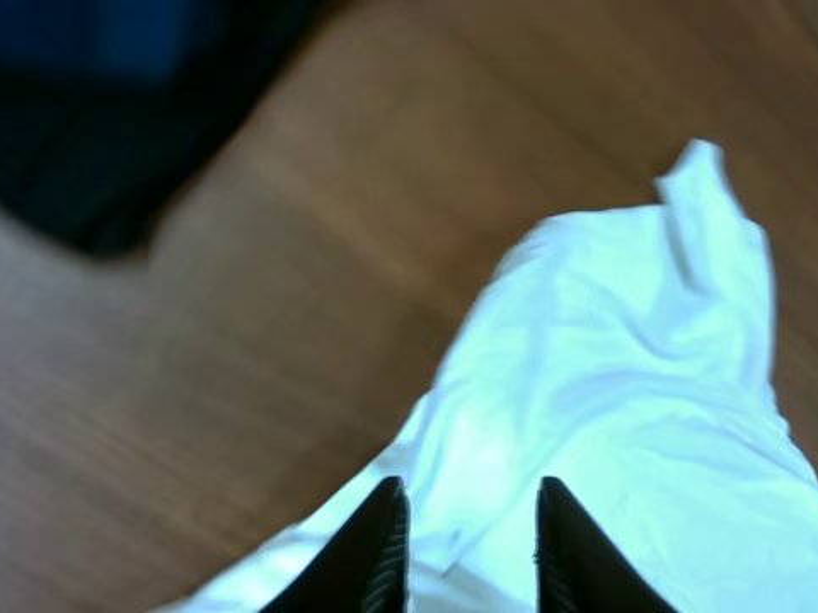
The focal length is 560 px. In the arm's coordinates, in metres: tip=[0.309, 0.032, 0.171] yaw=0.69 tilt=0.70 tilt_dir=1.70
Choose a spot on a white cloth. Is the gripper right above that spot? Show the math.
White cloth: at (602, 390)
Spot straight below the gripper: (314, 419)
Error right in the image ≈ 0.150 m
Error up in the image ≈ 0.014 m
Image right, in the arm's axes = (cos(yaw), sin(yaw)) = (cos(0.69), sin(0.69)) = (0.771, 0.637)
Image up, in the arm's axes = (-sin(yaw), cos(yaw)) = (-0.637, 0.771)
Move = error right × image right + error up × image up = 0.150 × (0.771, 0.637) + 0.014 × (-0.637, 0.771) = (0.107, 0.106) m
Target = tip + move = (0.309, 0.032) + (0.107, 0.106) = (0.416, 0.138) m
Distance to move = √(0.107² + 0.106²) = 0.151 m
Lined up (within 0.02 m)? 0.151 ≥ 0.02, so no
